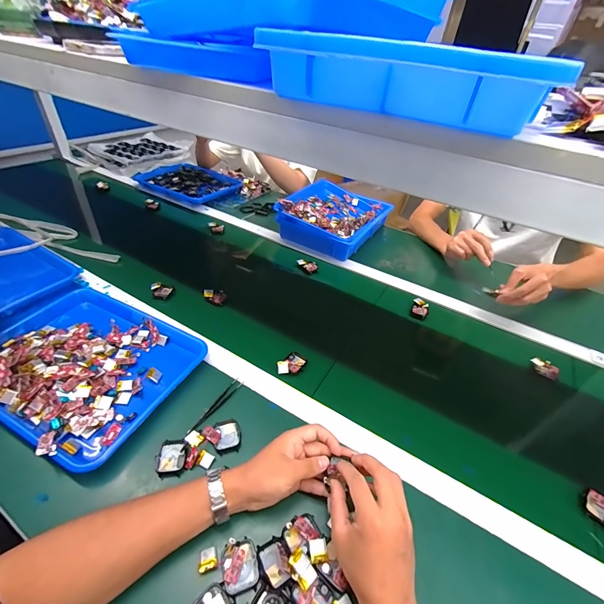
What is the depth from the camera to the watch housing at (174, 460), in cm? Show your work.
Edge pixels: (172, 440), (172, 474)
Real span across the line of sight ≈ 4.7 cm
Span in the image = 474 − 440 = 34 px
Focal length ≈ 310 px
Depth = focal length × real span / span in the image = 310 × 4.7 / 34 = 42.9 cm
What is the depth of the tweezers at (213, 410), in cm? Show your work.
Edge pixels: (239, 380), (187, 435)
Real span across the line of sight ≈ 12.0 cm
Span in the image = √((239 − 187)² + (435 − 380)²) = 76 px
Depth = focal length × real span / span in the image = 310 × 12.0 / 76 = 48.9 cm
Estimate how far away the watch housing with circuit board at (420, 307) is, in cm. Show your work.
Edge pixels: (422, 299), (417, 319)
Real span across the line of sight ≈ 4.7 cm
Span in the image = √((422 − 417)² + (319 − 299)²) = 21 px
Depth = focal length × real span / span in the image = 310 × 4.7 / 21 = 69.4 cm
